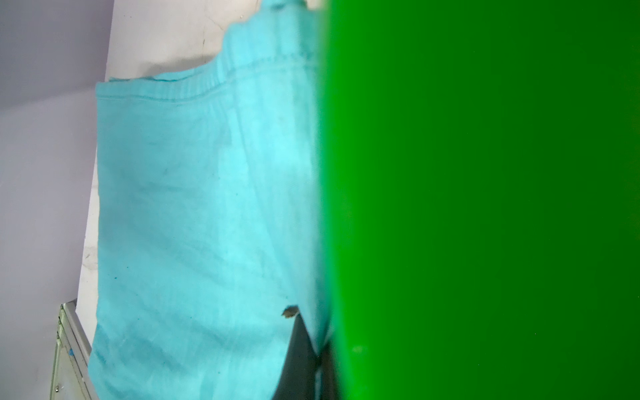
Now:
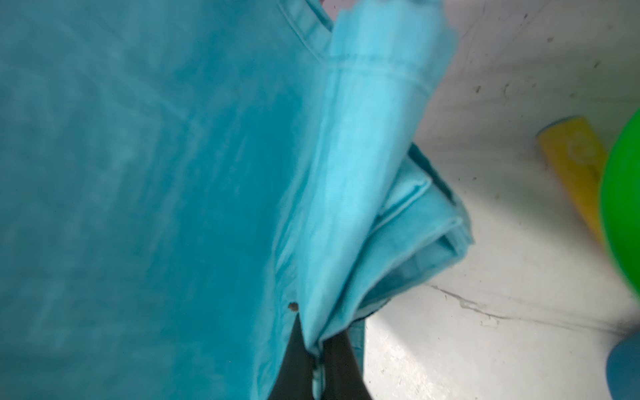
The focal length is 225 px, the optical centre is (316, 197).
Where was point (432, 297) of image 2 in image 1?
hidden
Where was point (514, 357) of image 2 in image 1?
out of view
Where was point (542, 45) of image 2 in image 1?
out of view
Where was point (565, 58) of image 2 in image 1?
out of view
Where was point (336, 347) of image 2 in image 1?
on the gripper
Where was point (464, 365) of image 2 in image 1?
out of view
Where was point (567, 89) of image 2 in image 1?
out of view
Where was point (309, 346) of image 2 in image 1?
on the gripper
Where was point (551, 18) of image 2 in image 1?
out of view
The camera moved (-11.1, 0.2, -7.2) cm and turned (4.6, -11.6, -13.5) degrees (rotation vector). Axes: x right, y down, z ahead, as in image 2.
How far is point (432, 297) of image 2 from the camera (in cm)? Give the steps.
Match in image 1: hidden, so can't triangulate
Depth by eye ≈ 20.1 cm
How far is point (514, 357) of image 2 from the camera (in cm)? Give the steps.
Match in image 1: out of view, so can't triangulate
Depth by eye ≈ 16.2 cm
